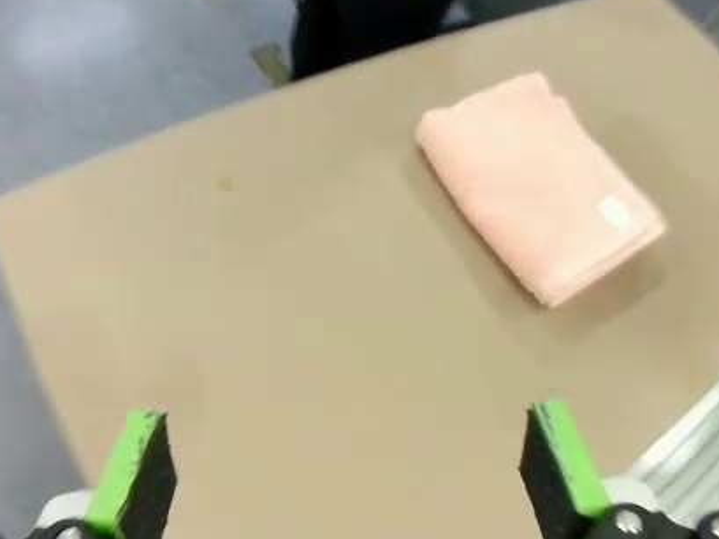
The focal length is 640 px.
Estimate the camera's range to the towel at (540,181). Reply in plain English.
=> The camera sees the towel at (540,181) at a depth of 27 in.
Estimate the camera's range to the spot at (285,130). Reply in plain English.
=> The camera sees the spot at (285,130) at a depth of 29 in.
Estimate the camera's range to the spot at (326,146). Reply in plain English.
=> The camera sees the spot at (326,146) at a depth of 29 in.
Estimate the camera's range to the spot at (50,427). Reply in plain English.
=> The camera sees the spot at (50,427) at a depth of 51 in.
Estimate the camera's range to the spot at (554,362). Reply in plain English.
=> The camera sees the spot at (554,362) at a depth of 26 in.
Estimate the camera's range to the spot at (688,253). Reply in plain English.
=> The camera sees the spot at (688,253) at a depth of 30 in.
